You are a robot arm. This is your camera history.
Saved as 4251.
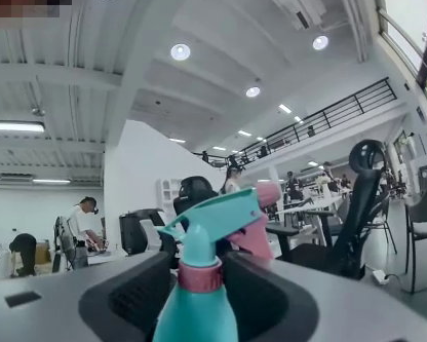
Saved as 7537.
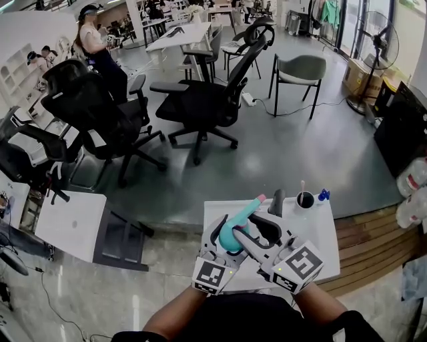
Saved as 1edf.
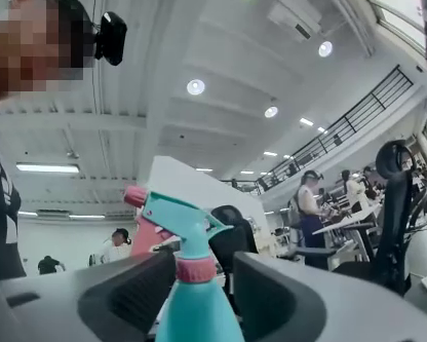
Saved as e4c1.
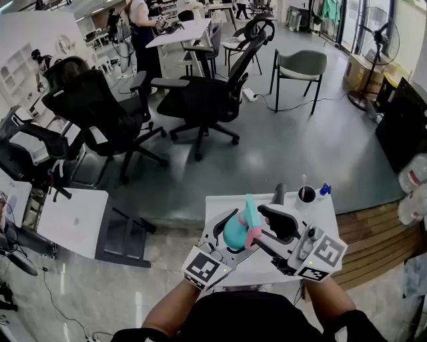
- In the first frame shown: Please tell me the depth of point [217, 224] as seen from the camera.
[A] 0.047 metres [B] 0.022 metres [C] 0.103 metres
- C
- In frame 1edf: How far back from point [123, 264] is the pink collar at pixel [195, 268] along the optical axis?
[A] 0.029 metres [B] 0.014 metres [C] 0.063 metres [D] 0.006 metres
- A
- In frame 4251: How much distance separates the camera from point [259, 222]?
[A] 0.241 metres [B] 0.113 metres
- B
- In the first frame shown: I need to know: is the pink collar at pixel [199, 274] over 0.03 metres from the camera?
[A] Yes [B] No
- A
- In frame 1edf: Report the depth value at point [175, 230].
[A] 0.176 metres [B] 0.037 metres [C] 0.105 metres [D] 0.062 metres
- C
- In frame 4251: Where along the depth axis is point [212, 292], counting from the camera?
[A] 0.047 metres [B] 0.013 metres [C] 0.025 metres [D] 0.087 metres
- D
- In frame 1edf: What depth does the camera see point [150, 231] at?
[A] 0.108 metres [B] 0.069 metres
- A
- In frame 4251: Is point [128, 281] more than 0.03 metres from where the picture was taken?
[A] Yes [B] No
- A
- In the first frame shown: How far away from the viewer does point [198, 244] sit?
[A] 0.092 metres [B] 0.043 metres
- A
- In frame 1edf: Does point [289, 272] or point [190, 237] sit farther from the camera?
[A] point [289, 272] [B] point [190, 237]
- B
